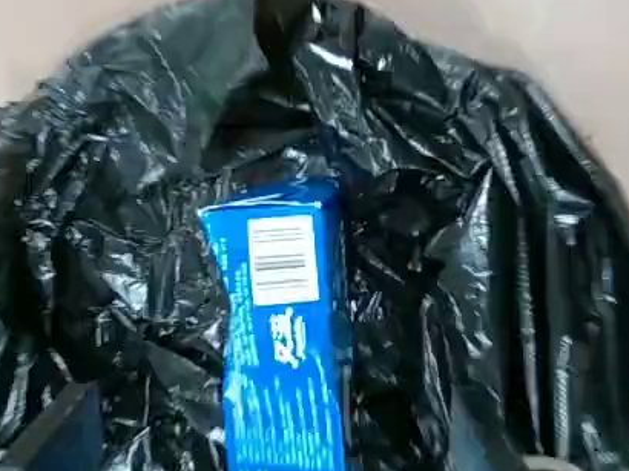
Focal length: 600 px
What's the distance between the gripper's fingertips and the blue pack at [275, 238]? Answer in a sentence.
The blue pack at [275, 238] lies roughly 88 millimetres from the fingertips.
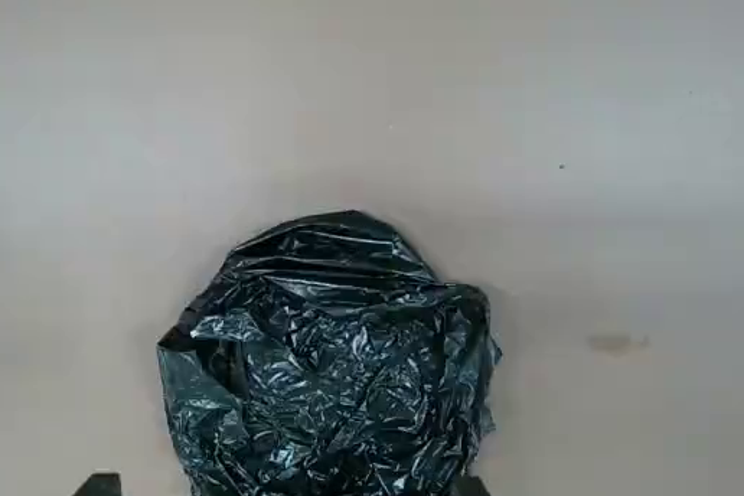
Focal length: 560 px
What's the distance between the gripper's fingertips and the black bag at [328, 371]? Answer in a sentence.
The black bag at [328, 371] lies roughly 415 millimetres from the fingertips.
